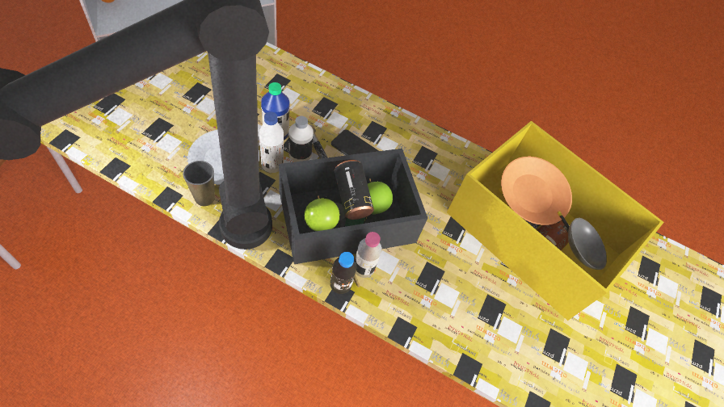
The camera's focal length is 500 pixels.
> Can you measure the can at (353, 190) to the cup at (198, 176) (cm)? Round it. Return JSON.
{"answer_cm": 38}
> Any idea how far the bowl at (587, 244) is from the plate at (536, 190) (cm)? Round it. Return JSON.
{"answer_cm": 17}
> How far does the camera sit from the bowl at (587, 244) (cm)? Round it. Return JSON.
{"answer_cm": 117}
> does the can at (353, 190) sit further than 260 cm away from the lens
Return JSON.
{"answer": false}
> Depth of the surface at (400, 204) from the viewer (cm)? Round it. Return JSON.
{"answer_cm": 127}
> What's the depth of the plate at (536, 190) in this frame (cm)? Round it. Return JSON.
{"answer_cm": 122}
> What's the distance to the surface at (594, 139) from the camera position (cm)? Round it. Return JSON.
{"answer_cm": 270}
> Is the surface at (680, 376) nearer to the point the photo was taken from than the surface at (178, 295)? Return JSON.
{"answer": true}
